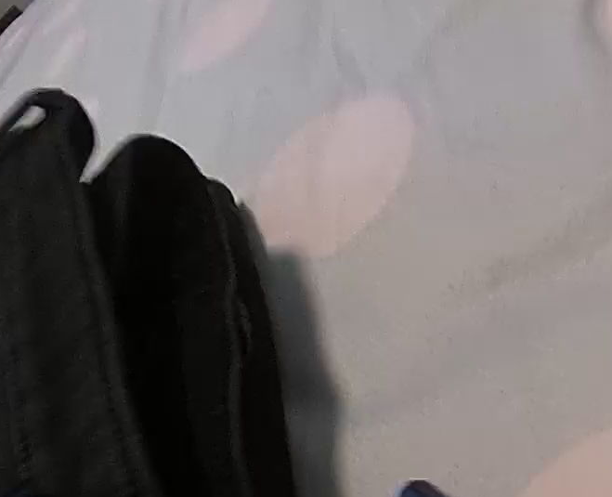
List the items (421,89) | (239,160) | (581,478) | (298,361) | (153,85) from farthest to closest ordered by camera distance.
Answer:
(153,85) > (239,160) > (421,89) > (298,361) > (581,478)

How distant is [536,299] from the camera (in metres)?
0.17

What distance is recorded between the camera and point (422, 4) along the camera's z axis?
0.900 ft

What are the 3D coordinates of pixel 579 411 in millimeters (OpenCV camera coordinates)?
(61, 34, 144)

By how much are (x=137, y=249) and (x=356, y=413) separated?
7.4 centimetres

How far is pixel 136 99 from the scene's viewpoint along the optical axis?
16.22 inches

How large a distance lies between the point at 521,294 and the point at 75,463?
11.3 centimetres

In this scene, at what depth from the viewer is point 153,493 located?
11.6 cm

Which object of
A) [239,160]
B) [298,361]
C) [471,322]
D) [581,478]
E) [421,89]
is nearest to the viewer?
[581,478]

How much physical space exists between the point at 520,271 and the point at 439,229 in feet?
0.11

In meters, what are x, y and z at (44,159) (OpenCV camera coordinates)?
(-0.079, -0.029, 0.203)

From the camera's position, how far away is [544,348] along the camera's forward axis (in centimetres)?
15.8

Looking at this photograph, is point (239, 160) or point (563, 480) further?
point (239, 160)

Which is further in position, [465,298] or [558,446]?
[465,298]

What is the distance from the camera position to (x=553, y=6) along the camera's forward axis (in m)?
0.22

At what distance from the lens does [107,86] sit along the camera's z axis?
465 millimetres

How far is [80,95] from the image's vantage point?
493 mm

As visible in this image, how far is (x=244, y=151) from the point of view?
11.53 inches

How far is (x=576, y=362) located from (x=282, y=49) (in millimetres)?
226

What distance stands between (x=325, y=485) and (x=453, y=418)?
0.04 metres

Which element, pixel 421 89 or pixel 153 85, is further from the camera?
pixel 153 85

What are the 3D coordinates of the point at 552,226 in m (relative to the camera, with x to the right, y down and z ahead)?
(0.065, -0.007, 0.177)

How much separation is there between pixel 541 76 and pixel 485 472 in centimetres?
12.5
